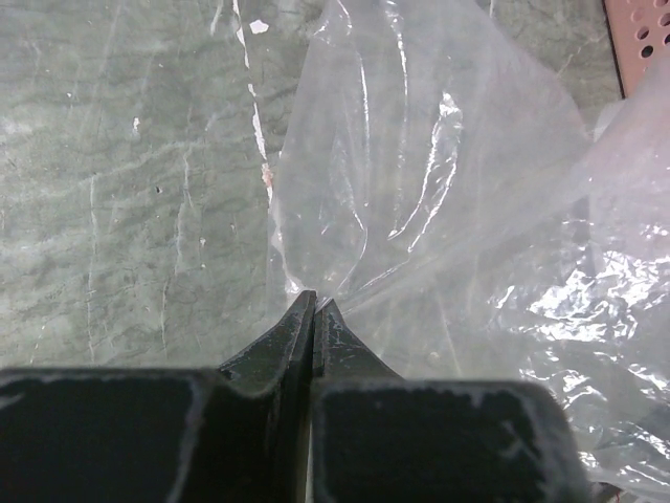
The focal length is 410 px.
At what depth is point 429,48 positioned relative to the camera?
231mm

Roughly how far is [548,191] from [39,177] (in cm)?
27.2

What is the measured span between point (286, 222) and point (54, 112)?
0.09m

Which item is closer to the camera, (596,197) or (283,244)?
(283,244)

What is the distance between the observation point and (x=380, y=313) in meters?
0.19

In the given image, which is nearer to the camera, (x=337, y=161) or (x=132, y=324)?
(x=132, y=324)

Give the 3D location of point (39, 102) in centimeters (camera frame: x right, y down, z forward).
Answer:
(-10.1, -5.2, 13.9)

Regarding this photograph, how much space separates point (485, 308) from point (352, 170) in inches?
4.29

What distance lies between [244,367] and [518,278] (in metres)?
0.21

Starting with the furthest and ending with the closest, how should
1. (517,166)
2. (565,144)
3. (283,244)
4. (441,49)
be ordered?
(565,144) > (517,166) > (441,49) > (283,244)

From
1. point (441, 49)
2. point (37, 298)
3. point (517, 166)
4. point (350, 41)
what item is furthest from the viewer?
point (517, 166)

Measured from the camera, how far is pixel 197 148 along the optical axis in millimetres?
163

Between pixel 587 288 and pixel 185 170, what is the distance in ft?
0.81

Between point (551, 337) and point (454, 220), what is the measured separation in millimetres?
96

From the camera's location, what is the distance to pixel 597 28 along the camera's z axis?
32.4 cm

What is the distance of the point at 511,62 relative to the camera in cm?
27.0

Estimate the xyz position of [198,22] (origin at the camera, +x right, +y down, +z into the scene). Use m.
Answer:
(-0.057, -0.097, 0.170)

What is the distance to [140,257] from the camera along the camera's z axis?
0.15 metres

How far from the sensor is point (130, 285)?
0.476ft

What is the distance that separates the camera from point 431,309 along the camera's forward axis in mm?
208

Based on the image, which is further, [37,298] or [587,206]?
[587,206]

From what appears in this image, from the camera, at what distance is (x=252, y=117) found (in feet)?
0.58

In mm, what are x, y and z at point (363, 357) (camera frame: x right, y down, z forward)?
(7, 22, 89)
